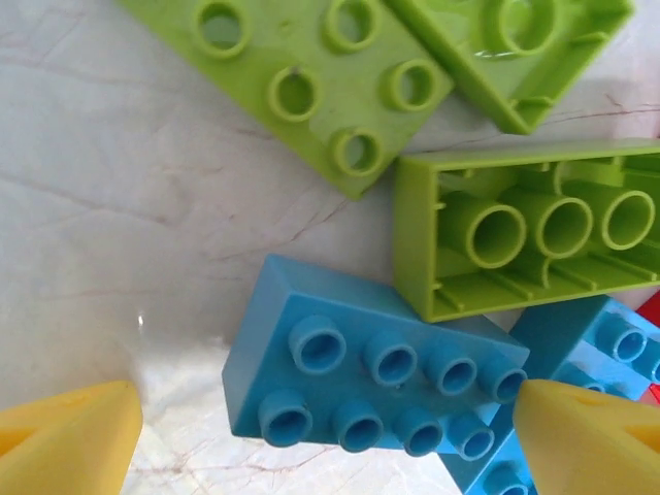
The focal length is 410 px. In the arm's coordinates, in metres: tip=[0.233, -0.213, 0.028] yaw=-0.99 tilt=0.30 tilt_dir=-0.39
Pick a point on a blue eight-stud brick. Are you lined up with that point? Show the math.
Blue eight-stud brick: at (371, 376)
Going straight down, the gripper lands at: (327, 402)
Offset right in the picture ≈ 0.006 m
Offset up in the picture ≈ 0.013 m
Picture right, in the arm's axes = (cos(yaw), sin(yaw)) = (cos(-0.99), sin(-0.99)) = (0.549, -0.836)
Picture up, in the arm's axes = (-sin(yaw), cos(yaw)) = (0.836, 0.549)
Move = offset right × picture right + offset up × picture up = 0.006 × (0.549, -0.836) + 0.013 × (0.836, 0.549) = (0.014, 0.002) m
New position = tip + move = (0.233, -0.213) + (0.014, 0.002) = (0.247, -0.211) m
Distance to move = √(0.014² + 0.002²) = 0.014 m
Lined up (within 0.02 m)? 0.014 < 0.02, so yes
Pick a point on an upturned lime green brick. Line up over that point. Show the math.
Upturned lime green brick: at (536, 232)
Going straight down, the gripper lands at: (327, 402)
Offset right in the picture ≈ 0.042 m
Offset up in the picture ≈ 0.039 m
Picture right, in the arm's axes = (cos(yaw), sin(yaw)) = (cos(-0.99), sin(-0.99)) = (0.549, -0.836)
Picture up, in the arm's axes = (-sin(yaw), cos(yaw)) = (0.836, 0.549)
Move = offset right × picture right + offset up × picture up = 0.042 × (0.549, -0.836) + 0.039 × (0.836, 0.549) = (0.056, -0.014) m
New position = tip + move = (0.233, -0.213) + (0.056, -0.014) = (0.289, -0.227) m
Distance to move = √(0.056² + (-0.014)²) = 0.058 m
Lined up before moving (within 0.02 m)? 0.058 ≥ 0.02, so no
